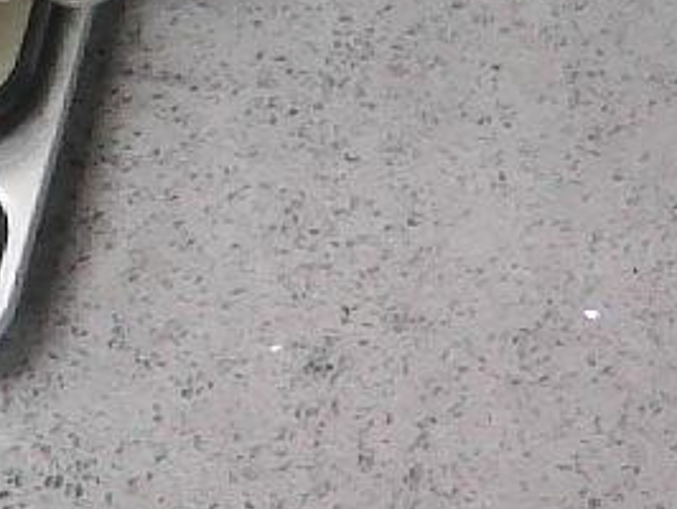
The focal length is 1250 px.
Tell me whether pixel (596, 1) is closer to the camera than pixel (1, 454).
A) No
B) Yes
A
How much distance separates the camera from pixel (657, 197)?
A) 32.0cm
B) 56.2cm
A
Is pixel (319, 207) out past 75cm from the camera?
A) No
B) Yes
A
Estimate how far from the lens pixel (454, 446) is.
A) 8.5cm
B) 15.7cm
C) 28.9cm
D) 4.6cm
C
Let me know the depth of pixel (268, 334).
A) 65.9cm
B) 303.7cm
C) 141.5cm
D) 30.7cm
D
